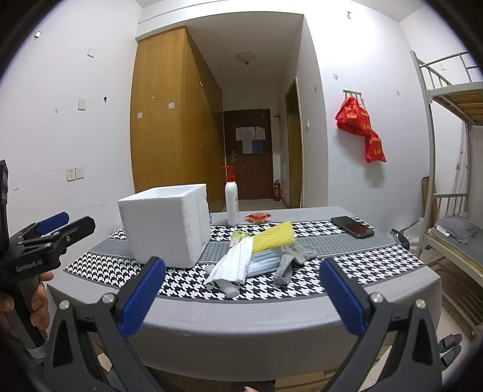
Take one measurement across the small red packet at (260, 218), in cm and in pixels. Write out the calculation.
Physical size ≈ 8.5 cm
Opposite edges: (245, 219), (269, 218)
Size in pixels = sqrt((269 - 245)^2 + (219 - 218)^2) = 24 px
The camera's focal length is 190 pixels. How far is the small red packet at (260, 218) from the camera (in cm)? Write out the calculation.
Depth = focal length * physical size / size in pixels = 190 * 8.5 / 24 = 67.3 cm
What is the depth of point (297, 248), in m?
0.407
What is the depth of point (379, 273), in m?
0.283
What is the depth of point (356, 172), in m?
1.411
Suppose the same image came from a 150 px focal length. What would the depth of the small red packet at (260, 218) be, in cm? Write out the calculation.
Depth = focal length * physical size / size in pixels = 150 * 8.5 / 24 = 53.1 cm
